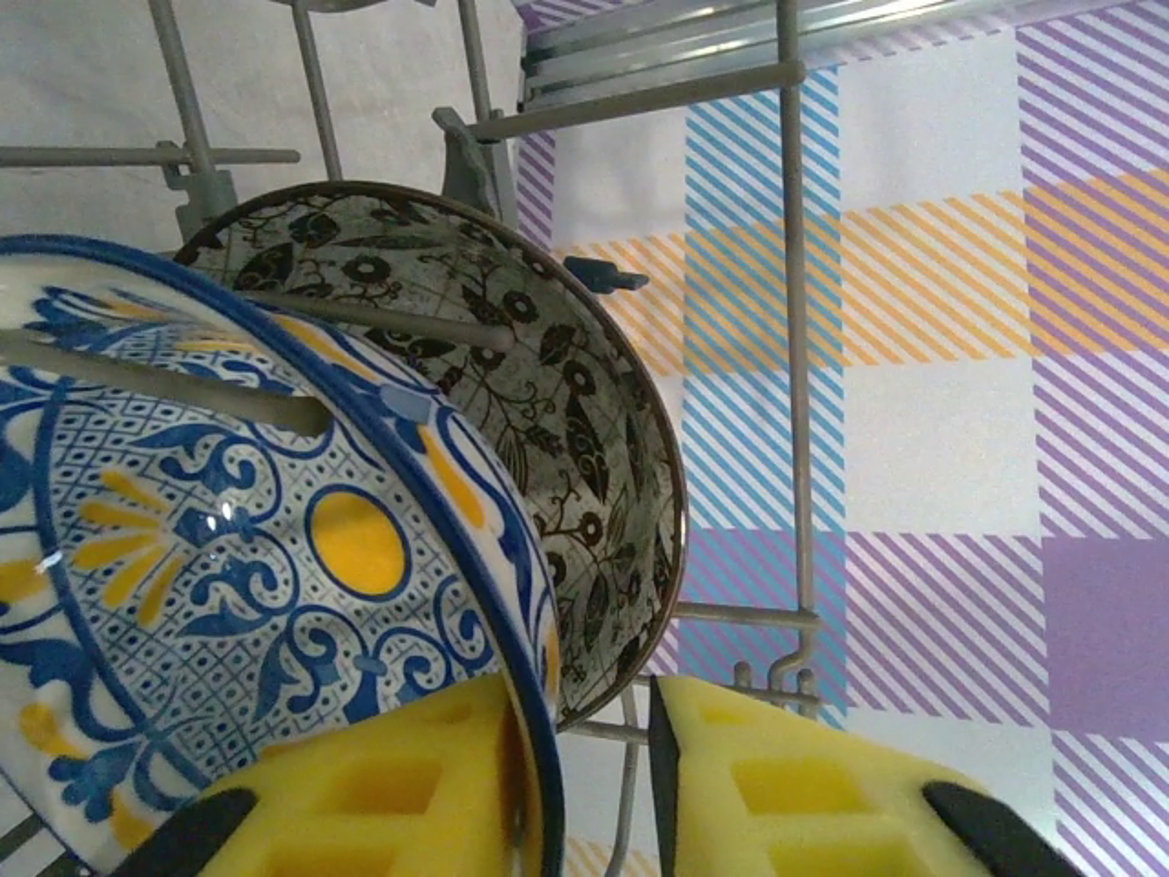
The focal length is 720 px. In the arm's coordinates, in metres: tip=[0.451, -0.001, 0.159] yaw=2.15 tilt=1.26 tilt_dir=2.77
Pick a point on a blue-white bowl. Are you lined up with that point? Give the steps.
Blue-white bowl: at (238, 567)
Going straight down, the gripper lands at: (109, 667)
Gap right in the image ≈ 0.013 m
Gap up in the image ≈ 0.018 m
Image right, in the arm's axes = (cos(yaw), sin(yaw)) = (cos(2.15), sin(2.15)) = (-0.547, 0.837)
Image up, in the arm's axes = (-sin(yaw), cos(yaw)) = (-0.837, -0.547)
Move = gap right * image right + gap up * image up = 0.013 * (-0.547, 0.837) + 0.018 * (-0.837, -0.547) = (-0.022, 0.001) m
Target = tip + move = (0.451, -0.001) + (-0.022, 0.001) = (0.429, 0.000) m
Length of the move = sqrt((-0.022)^2 + 0.001^2) = 0.022 m
Lined up (within 0.02 m)? 0.022 >= 0.02, so no
